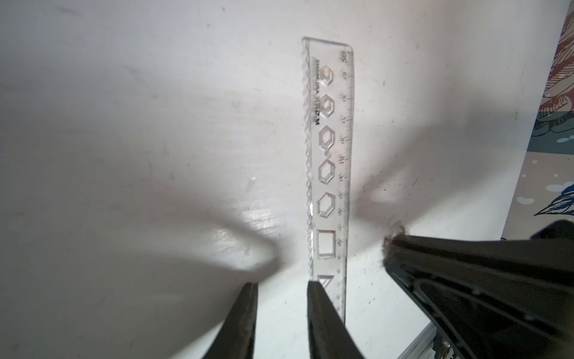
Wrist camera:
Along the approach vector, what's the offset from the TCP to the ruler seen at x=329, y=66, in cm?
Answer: 3.6
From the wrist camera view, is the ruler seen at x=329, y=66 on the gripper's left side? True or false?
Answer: false
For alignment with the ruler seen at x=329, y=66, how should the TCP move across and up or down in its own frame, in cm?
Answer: right 2.0, then up 8.8
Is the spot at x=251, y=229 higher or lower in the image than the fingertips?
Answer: higher
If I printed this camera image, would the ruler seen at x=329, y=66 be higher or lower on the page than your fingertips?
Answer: higher
